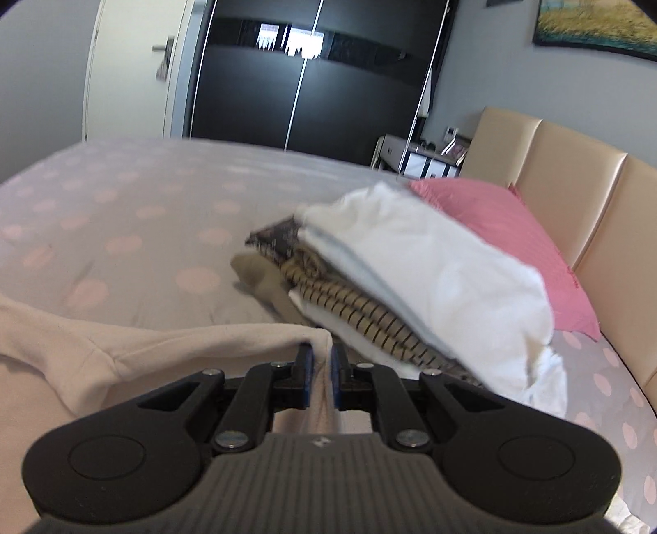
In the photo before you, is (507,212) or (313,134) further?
(313,134)

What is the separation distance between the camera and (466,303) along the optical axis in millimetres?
299

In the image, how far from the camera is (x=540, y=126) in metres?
0.964

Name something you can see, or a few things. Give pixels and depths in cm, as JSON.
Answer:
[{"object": "beige headboard", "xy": [575, 164], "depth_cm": 79.1}, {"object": "pink pillow", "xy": [513, 230], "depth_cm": 74.1}]

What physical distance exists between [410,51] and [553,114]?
1.405 m

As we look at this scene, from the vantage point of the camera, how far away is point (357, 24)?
1.735 metres

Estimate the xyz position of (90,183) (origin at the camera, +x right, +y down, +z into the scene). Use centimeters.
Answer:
(-66.4, -26.1, 65.3)

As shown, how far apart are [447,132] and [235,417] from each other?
2.292m

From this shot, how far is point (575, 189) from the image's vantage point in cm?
79.9

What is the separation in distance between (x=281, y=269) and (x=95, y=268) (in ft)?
1.038

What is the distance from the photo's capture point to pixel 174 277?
1.459ft

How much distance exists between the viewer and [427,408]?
3.07 inches

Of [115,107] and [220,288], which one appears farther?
[115,107]

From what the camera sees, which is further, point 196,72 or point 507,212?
point 196,72

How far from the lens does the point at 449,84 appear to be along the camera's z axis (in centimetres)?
187.0

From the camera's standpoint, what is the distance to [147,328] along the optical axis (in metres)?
0.345

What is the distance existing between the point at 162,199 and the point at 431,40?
7.886ft

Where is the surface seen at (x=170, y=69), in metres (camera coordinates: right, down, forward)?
(-1.166, -1.550, 1.705)
